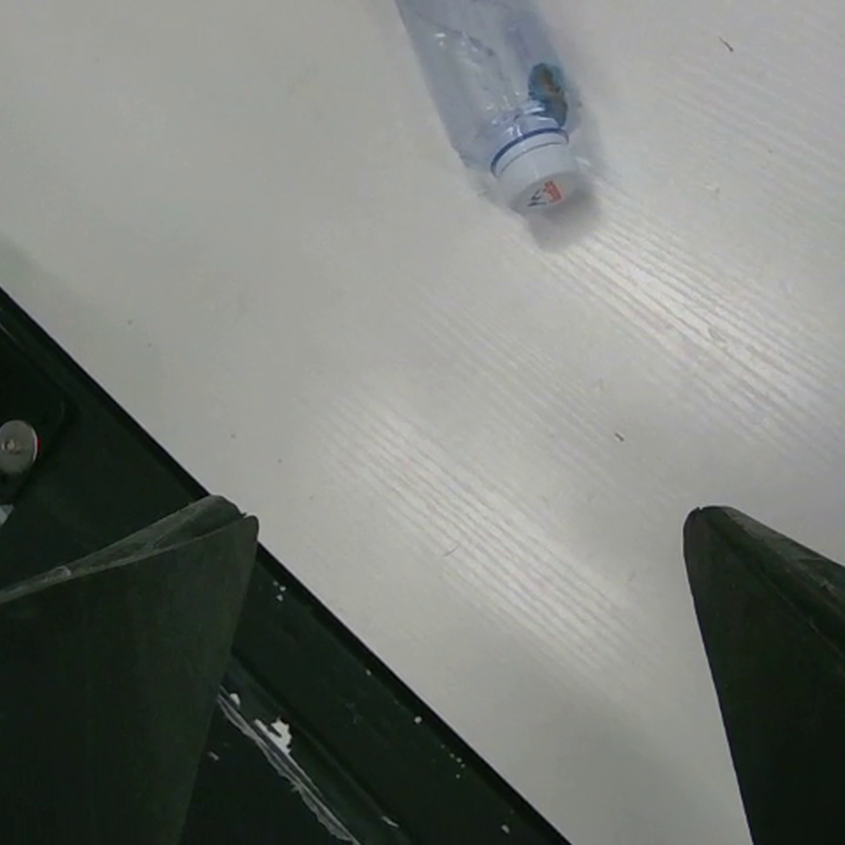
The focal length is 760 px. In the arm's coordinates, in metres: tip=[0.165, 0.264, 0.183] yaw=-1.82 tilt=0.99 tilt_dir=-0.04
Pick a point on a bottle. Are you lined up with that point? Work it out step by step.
Bottle: at (497, 83)
Going straight down, the gripper lands at: (598, 496)
Offset right in the picture ≈ -0.044 m
Offset up in the picture ≈ 0.186 m
Picture right, in the arm's axes = (cos(yaw), sin(yaw)) = (cos(-1.82), sin(-1.82)) = (-0.247, -0.969)
Picture up, in the arm's axes = (-sin(yaw), cos(yaw)) = (0.969, -0.247)
Move = offset right × picture right + offset up × picture up = -0.044 × (-0.247, -0.969) + 0.186 × (0.969, -0.247) = (0.191, -0.003) m
Target = tip + move = (0.165, 0.264) + (0.191, -0.003) = (0.356, 0.261) m
Length of the move = √(0.191² + (-0.003)²) = 0.191 m
Lined up (within 0.02 m)? 0.191 ≥ 0.02, so no
